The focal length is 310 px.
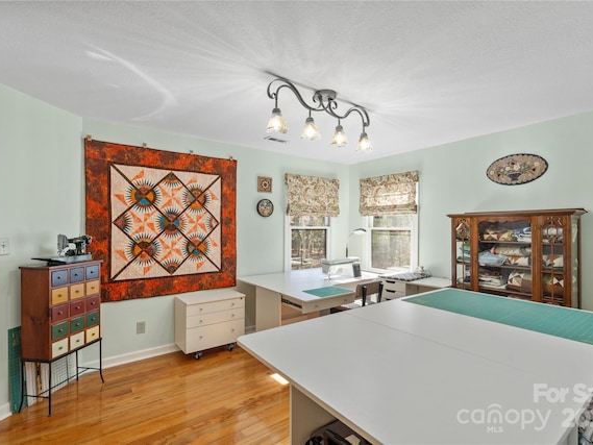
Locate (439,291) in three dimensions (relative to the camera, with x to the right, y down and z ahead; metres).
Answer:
(1.17, 0.56, 2.51)

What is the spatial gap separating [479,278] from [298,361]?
243cm

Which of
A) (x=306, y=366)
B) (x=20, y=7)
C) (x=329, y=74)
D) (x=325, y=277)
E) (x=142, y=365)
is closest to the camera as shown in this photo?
(x=306, y=366)

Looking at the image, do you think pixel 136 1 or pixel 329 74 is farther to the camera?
pixel 329 74

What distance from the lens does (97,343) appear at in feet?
9.79

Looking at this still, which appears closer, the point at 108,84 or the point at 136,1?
the point at 136,1

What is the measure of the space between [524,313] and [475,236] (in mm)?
1219

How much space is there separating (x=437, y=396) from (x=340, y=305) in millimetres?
2046

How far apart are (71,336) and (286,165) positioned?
2865mm

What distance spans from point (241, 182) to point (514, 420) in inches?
133

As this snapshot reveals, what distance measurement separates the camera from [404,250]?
13.4 feet

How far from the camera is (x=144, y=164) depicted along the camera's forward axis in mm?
3188

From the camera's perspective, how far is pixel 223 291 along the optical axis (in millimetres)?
3593

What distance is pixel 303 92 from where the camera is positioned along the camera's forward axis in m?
2.26

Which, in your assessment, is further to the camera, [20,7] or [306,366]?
[20,7]

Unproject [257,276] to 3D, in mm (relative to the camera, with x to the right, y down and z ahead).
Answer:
(-463, 657, 3802)

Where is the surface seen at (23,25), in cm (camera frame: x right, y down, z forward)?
(-135, -98, 160)

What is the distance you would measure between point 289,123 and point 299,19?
147 cm

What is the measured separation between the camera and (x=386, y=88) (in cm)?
218

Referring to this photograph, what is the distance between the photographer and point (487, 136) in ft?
10.5

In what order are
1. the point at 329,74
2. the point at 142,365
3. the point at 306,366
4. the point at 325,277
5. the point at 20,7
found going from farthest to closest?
the point at 325,277 → the point at 142,365 → the point at 329,74 → the point at 20,7 → the point at 306,366

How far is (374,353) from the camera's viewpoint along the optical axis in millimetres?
1329

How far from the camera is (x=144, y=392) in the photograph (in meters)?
2.59
